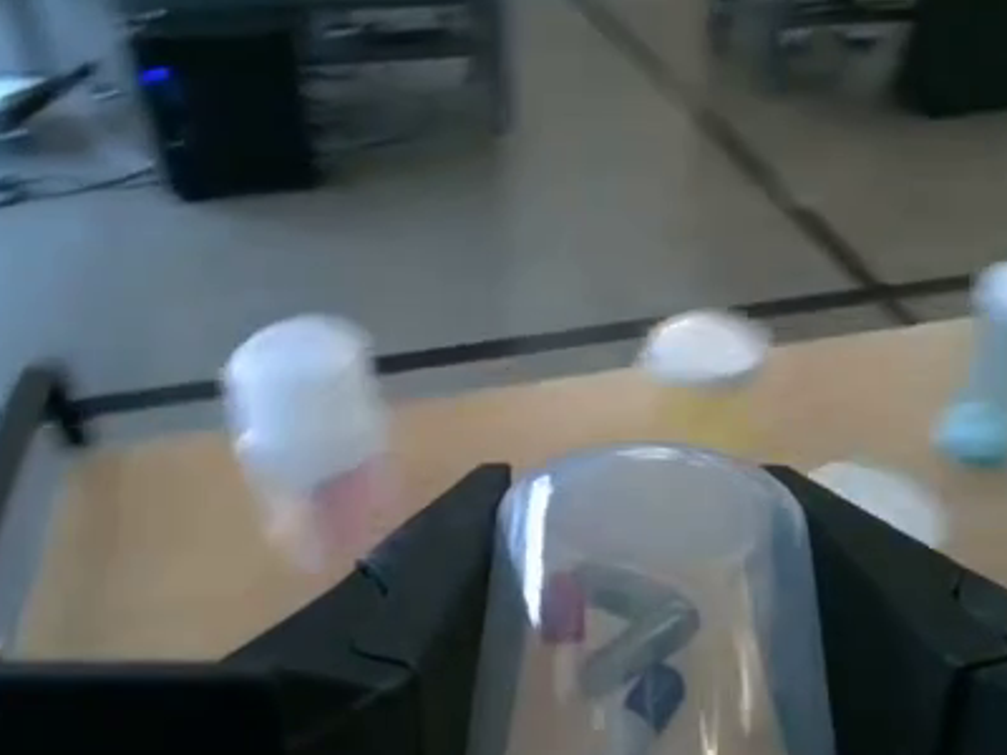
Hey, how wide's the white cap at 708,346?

3.1 cm.

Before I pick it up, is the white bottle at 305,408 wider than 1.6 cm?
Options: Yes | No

Yes

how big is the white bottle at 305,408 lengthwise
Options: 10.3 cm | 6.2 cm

6.2 cm

